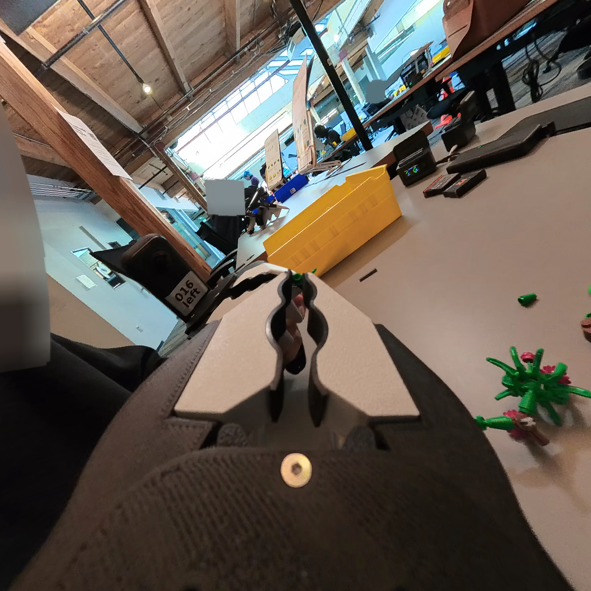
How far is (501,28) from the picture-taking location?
1.483 meters

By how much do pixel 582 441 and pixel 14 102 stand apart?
7.945ft

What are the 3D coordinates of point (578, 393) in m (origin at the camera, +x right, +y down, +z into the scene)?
(0.148, 0.051, 0.131)

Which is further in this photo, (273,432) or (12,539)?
(273,432)

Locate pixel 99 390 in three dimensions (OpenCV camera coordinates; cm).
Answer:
(-21.2, 10.3, 27.6)

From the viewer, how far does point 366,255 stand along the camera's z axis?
470 millimetres

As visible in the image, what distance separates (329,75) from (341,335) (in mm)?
1780

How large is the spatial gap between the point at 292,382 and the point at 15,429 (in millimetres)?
252

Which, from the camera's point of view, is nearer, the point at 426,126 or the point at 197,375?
the point at 197,375

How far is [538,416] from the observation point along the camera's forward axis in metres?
0.153

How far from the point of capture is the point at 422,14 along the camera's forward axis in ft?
15.774

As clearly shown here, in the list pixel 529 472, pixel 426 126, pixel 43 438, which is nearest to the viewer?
pixel 529 472

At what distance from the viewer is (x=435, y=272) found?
12.31 inches

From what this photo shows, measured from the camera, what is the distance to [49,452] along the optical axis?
0.216 metres

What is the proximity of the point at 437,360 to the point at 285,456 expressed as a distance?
21.3cm

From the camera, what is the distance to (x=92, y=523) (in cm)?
4.6

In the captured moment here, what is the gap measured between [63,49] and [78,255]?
2644 mm

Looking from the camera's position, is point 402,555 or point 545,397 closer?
point 402,555

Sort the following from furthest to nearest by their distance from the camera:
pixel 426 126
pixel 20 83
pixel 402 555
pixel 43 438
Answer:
pixel 20 83
pixel 426 126
pixel 43 438
pixel 402 555

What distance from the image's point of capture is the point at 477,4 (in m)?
1.481

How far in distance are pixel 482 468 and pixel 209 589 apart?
0.181 feet

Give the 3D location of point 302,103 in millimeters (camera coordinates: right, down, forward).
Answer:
(33, -907, 1199)

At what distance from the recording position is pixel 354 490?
47mm
